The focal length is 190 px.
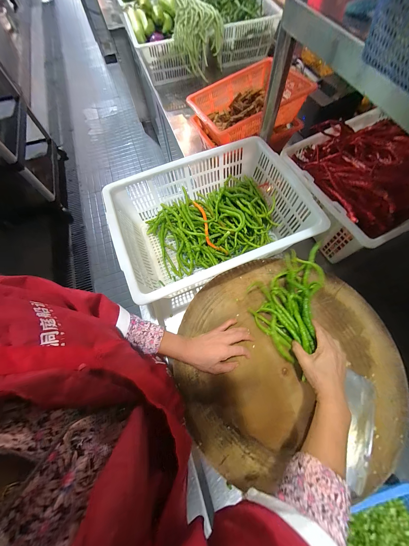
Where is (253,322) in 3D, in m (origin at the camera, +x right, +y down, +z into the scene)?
(0.115, 0.115, 0.446)

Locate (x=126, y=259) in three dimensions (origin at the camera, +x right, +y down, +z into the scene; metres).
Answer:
(-0.177, -0.030, 0.431)

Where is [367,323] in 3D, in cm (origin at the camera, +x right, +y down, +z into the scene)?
(37.0, 11.4, 43.2)

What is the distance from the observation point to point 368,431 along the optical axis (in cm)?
35.8

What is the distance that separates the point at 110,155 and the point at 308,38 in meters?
2.283

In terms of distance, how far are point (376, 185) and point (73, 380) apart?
2.076 feet

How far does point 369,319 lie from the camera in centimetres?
43.5

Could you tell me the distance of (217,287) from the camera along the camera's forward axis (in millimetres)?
473

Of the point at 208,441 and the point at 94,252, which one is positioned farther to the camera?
the point at 94,252

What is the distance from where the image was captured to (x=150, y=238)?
2.085 feet

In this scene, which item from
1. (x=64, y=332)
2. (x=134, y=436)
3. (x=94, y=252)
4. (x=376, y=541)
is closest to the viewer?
(x=134, y=436)

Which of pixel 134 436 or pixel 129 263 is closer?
pixel 134 436

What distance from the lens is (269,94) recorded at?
49.2 cm

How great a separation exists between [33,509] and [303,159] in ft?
2.606

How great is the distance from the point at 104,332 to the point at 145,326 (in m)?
0.106

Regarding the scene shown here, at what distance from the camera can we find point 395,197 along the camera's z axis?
454 millimetres

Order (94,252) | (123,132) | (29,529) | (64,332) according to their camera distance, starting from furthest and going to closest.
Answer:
(123,132) > (94,252) > (64,332) > (29,529)

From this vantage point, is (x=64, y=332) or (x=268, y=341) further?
(x=268, y=341)

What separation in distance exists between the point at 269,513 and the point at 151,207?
0.737 meters

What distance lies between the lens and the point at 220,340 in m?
0.394

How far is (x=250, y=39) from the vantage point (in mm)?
966

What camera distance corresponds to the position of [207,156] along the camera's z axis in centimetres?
56.0

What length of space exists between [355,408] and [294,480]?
20.7cm
